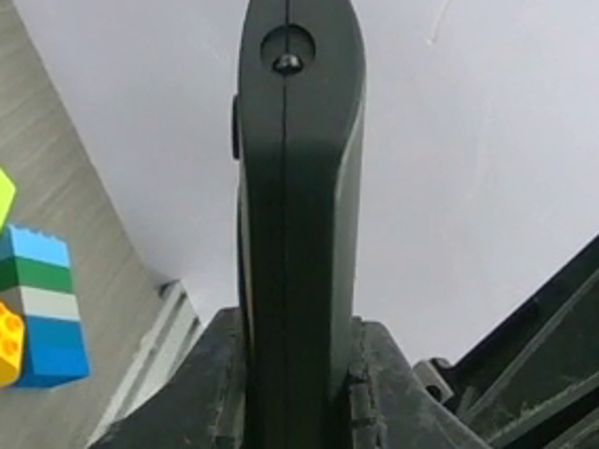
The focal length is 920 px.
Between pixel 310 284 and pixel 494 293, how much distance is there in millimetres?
767

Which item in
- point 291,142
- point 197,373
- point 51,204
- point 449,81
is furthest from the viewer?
point 449,81

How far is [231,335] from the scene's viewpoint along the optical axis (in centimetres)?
12.6

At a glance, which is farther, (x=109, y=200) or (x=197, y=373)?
(x=109, y=200)

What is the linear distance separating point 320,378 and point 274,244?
19 millimetres

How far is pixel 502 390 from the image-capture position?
0.632 feet

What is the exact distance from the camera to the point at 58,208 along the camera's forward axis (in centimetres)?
71.5

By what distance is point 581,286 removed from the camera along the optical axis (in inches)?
8.34

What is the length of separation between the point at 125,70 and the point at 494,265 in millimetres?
370

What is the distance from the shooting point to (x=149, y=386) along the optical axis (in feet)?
2.50

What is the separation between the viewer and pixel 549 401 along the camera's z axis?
0.19 meters

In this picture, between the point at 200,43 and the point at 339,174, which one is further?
the point at 200,43

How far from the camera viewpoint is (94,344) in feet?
2.30

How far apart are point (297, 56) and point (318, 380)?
3.6 centimetres

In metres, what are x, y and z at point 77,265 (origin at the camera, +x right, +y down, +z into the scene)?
(-0.173, 0.032, 0.716)

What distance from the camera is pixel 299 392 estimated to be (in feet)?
0.34

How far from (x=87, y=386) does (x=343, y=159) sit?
618 mm

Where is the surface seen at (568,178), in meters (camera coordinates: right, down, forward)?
(0.234, -0.040, 0.794)

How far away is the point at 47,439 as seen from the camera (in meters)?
0.61

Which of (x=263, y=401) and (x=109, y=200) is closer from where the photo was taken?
(x=263, y=401)

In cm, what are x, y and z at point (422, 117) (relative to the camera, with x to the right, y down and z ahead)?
(10.6, -9.2, 78.5)

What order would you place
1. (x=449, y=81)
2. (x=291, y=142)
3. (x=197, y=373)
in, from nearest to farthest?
(x=291, y=142) → (x=197, y=373) → (x=449, y=81)

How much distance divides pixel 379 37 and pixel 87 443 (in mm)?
395
